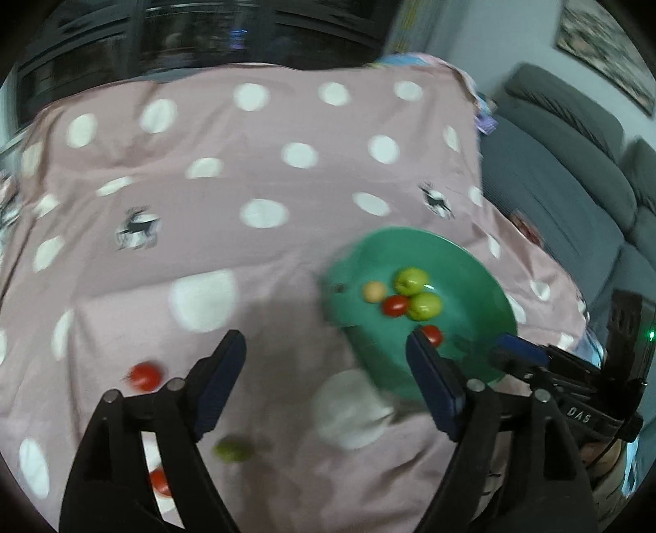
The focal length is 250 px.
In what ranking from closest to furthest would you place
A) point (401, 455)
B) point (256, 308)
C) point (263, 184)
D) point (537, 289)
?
point (401, 455) < point (256, 308) < point (263, 184) < point (537, 289)

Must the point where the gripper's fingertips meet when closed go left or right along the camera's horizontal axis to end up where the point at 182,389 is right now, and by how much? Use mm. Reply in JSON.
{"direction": "left", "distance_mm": 48}

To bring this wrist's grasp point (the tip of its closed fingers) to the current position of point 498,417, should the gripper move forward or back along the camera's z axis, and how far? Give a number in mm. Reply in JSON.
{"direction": "back", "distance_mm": 80}

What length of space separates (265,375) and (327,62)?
1.509 meters

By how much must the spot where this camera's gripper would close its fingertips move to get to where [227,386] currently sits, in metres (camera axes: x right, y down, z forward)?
(-0.039, 0.011, -0.047)

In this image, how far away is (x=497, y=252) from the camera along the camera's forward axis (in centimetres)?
50.6

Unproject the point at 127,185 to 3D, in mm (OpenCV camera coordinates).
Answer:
(-382, -158, 343)

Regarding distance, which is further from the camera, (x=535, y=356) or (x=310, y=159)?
(x=310, y=159)

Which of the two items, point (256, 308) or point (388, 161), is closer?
point (256, 308)

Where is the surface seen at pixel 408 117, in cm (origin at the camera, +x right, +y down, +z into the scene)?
(19.7, -37.4, 51.8)

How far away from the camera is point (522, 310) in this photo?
38.3 cm

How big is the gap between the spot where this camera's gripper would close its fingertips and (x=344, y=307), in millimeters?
66

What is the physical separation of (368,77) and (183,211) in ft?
1.784

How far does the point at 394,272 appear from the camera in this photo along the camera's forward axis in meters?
0.319

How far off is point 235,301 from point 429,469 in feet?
0.792

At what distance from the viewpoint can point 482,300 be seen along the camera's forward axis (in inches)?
10.97

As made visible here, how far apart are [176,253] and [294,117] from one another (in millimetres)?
388

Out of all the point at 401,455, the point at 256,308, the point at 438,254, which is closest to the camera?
the point at 401,455

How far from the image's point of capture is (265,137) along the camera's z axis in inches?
18.28

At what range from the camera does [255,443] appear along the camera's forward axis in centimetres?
16.5

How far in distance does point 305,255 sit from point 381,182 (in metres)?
0.332

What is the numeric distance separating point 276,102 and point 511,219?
0.657m

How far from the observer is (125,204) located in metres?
0.308

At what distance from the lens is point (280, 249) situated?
32.5cm

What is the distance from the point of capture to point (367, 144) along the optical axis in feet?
1.736

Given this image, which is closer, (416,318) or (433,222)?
(416,318)

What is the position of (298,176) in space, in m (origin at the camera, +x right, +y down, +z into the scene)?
(-0.058, -0.174, 0.453)
